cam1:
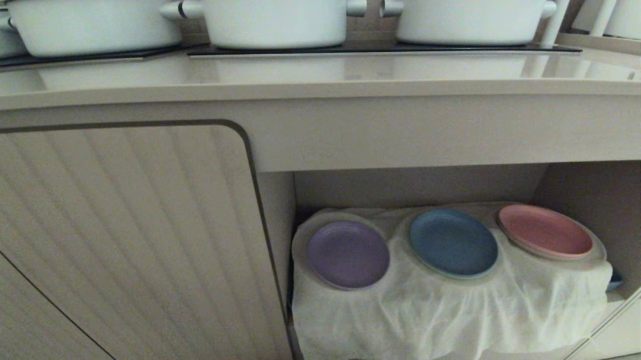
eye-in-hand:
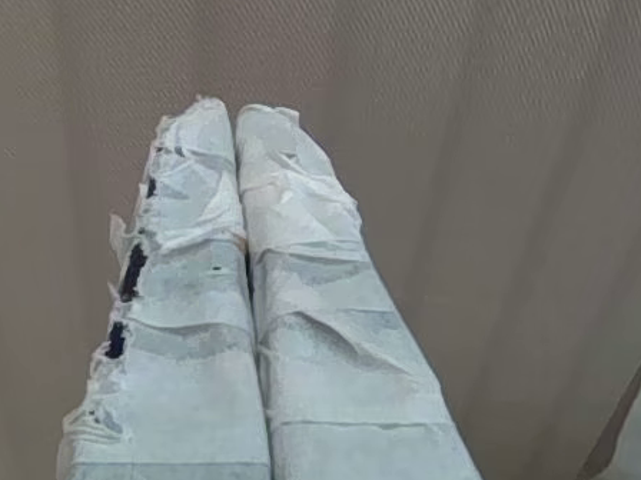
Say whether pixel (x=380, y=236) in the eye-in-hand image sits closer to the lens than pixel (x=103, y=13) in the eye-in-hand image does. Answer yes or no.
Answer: No
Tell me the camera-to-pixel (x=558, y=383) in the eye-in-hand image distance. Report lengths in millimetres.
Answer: 467
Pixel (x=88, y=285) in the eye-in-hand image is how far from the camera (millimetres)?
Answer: 366
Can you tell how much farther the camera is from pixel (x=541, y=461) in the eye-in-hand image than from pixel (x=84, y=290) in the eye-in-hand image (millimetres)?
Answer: 152
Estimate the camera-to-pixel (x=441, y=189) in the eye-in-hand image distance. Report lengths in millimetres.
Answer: 359
